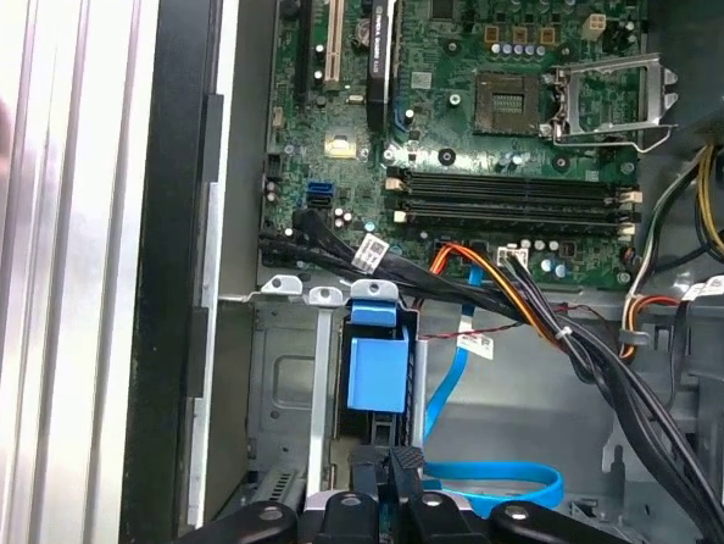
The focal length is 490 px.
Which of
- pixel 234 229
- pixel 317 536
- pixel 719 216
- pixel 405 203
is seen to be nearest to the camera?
pixel 317 536

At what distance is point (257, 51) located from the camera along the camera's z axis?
11.40 inches

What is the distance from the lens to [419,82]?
1.073 ft

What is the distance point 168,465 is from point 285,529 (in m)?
0.08

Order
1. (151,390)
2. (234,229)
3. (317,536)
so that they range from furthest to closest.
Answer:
(234,229) > (151,390) > (317,536)

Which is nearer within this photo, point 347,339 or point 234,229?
point 347,339

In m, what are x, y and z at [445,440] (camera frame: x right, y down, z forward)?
(0.057, 0.116, 0.331)

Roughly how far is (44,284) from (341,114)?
0.25 m

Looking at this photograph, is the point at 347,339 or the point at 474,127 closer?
the point at 347,339

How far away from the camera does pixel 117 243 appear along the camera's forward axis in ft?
1.13

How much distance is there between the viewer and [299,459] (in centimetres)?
32.7

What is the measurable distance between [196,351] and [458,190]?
0.673 ft

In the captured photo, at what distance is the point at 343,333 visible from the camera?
18.3cm

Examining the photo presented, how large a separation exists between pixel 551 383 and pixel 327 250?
18.5cm

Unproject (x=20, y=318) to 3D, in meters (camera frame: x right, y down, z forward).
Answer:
(-0.248, 0.034, 0.342)

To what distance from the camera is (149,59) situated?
0.35 metres

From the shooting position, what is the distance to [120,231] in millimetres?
345

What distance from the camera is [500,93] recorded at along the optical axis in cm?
32.3

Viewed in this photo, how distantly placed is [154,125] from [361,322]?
100 mm

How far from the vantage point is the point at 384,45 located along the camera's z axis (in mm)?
257

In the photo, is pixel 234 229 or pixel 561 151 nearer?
pixel 234 229

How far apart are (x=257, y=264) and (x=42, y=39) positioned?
0.795 ft

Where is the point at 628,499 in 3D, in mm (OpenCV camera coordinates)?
(171, 146, 309)
